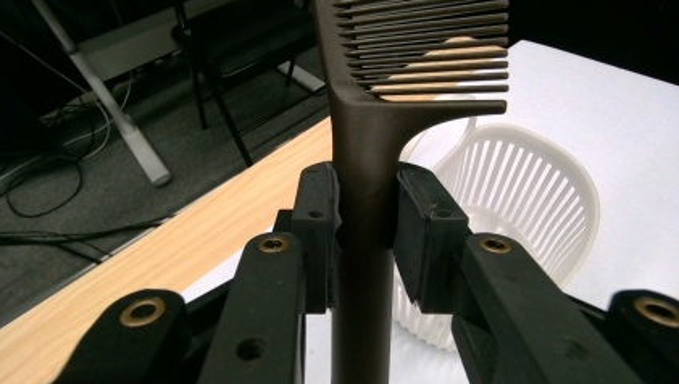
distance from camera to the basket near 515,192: 10 in
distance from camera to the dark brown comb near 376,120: 4 in
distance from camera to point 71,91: 56 in
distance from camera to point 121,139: 58 in
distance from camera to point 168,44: 54 in
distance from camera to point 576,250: 7 in
